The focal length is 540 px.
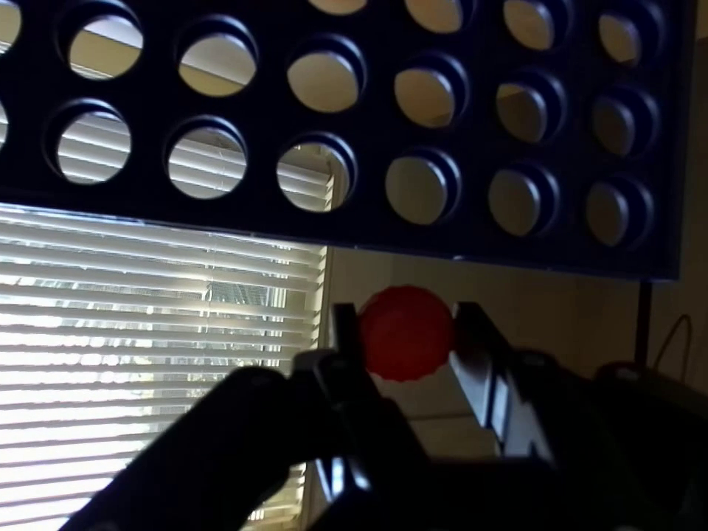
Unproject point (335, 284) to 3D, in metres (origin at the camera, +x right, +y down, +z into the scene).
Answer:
(-0.029, 0.028, 0.797)

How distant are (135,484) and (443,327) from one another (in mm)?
97

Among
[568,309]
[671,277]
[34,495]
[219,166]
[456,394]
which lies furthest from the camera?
[568,309]

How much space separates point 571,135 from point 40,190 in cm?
16.5

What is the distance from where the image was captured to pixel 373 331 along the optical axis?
0.510 feet

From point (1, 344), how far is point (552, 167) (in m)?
0.60

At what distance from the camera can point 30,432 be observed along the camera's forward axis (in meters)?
0.58

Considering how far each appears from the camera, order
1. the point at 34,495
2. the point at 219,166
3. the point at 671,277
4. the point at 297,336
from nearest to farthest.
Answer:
1. the point at 671,277
2. the point at 34,495
3. the point at 219,166
4. the point at 297,336

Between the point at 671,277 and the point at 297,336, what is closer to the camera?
the point at 671,277

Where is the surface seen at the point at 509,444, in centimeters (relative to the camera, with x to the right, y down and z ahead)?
(3.4, 4.0, 12.4)

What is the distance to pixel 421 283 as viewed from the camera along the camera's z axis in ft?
2.95

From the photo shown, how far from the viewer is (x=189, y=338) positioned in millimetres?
692

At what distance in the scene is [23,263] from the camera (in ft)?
1.88

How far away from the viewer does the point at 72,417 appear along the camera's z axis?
60.8 centimetres

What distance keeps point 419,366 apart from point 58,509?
24.83 inches

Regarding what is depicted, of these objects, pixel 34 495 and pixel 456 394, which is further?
pixel 456 394

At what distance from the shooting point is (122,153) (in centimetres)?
62.3

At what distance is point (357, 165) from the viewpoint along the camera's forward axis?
0.17 m

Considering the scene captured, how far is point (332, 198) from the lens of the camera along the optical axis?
31.66 inches

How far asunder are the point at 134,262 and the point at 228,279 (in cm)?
12.8

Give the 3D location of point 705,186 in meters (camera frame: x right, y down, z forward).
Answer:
(0.611, -0.137, 1.000)

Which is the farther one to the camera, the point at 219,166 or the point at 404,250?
the point at 219,166

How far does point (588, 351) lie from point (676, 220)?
1.08 meters
